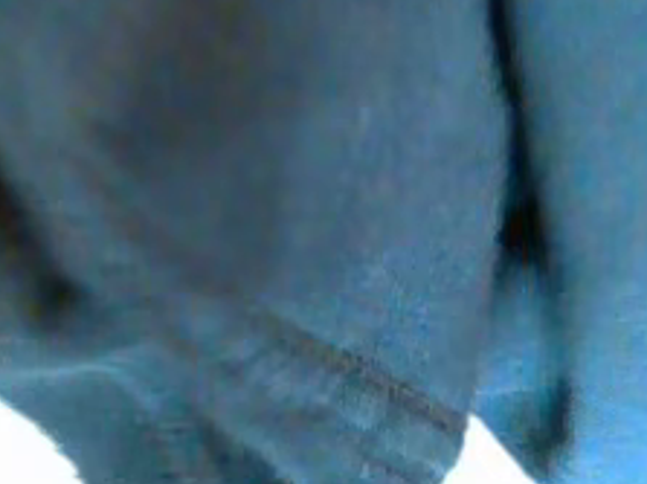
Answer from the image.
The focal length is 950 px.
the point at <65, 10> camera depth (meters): 0.107
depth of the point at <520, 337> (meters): 0.124
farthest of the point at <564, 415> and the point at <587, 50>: point at <564, 415>
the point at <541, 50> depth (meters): 0.106
